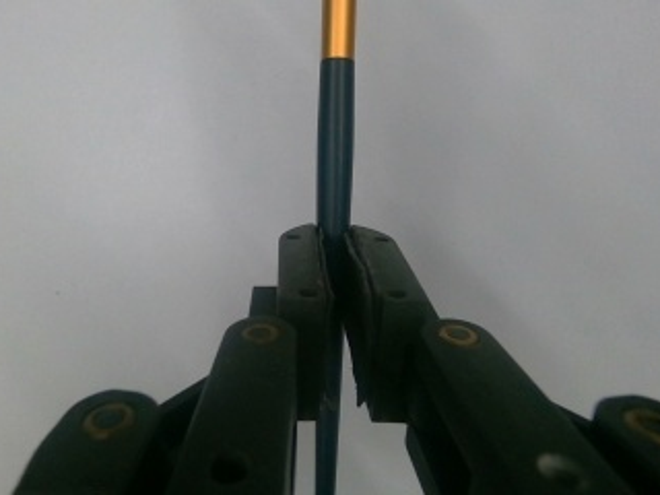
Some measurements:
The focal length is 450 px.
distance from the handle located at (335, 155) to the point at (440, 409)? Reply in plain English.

approx 0.047 metres

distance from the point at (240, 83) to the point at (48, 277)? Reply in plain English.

approx 0.097 metres

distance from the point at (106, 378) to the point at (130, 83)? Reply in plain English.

approx 0.106 metres

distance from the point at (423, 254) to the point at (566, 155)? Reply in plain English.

approx 0.059 metres

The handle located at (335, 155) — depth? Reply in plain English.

Around 0.084 metres.

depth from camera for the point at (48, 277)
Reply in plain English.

It's 0.152 metres away.

